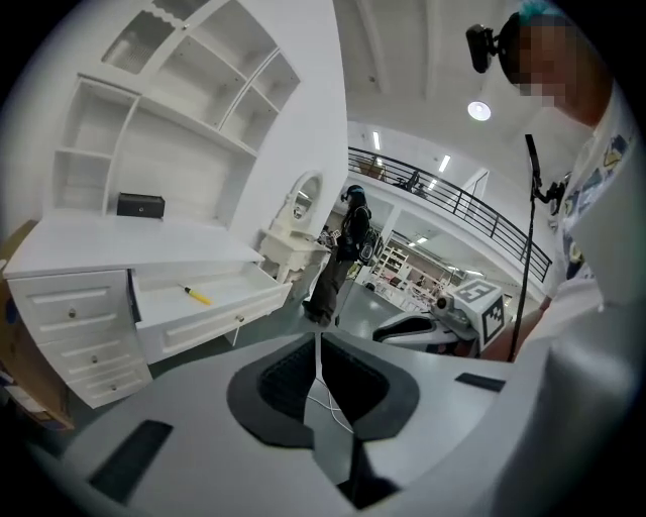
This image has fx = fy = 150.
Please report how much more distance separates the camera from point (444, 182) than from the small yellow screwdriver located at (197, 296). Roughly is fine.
About 9 feet
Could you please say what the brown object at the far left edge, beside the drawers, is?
A cardboard box.
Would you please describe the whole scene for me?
This is a wide-angle view of a bright indoor space with white furniture, including a desk with shelves above it and an open drawer holding a slim yellow item. A person in dark clothing stands near a vanity with a mirror, and another person, whose face is blurred, is at the upper right. An upper level with a dark railing can be seen in the background.
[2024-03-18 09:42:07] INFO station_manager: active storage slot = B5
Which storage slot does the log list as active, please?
Slot B5.
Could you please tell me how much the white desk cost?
Sorry, the photo can't show that.
